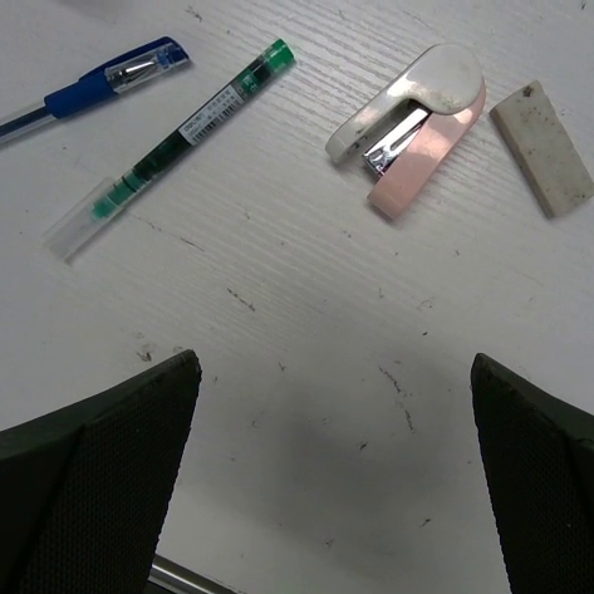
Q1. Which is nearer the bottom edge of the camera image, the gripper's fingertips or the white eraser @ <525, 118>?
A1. The gripper's fingertips are closer to the bottom edge than the white eraser @ <525, 118>.

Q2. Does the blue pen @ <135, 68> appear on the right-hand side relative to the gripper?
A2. No

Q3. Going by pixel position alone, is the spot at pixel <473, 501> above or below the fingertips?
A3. In the shot, the spot at pixel <473, 501> is below the fingertips.

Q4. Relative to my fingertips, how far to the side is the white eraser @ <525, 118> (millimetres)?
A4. My estimate is 76 millimetres to the right.

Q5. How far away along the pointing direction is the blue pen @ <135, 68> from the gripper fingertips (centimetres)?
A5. It's 13.0 centimetres.

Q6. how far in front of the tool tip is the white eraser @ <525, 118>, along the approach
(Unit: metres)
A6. Approximately 0.107 metres.

